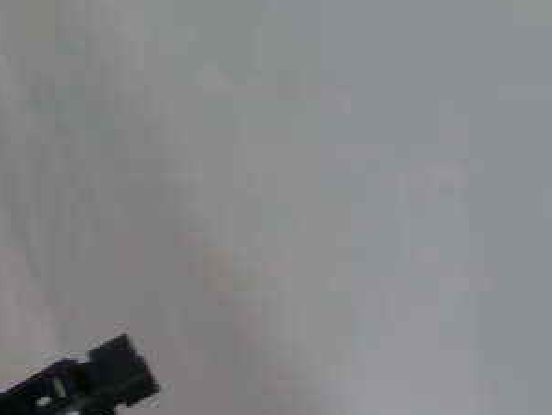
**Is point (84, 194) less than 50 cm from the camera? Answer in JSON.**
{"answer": false}

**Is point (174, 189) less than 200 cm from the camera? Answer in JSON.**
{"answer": true}

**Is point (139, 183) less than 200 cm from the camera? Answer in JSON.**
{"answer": true}

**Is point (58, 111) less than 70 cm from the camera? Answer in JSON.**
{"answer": false}

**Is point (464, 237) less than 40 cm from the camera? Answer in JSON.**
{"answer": false}

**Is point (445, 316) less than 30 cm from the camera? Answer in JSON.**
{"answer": false}

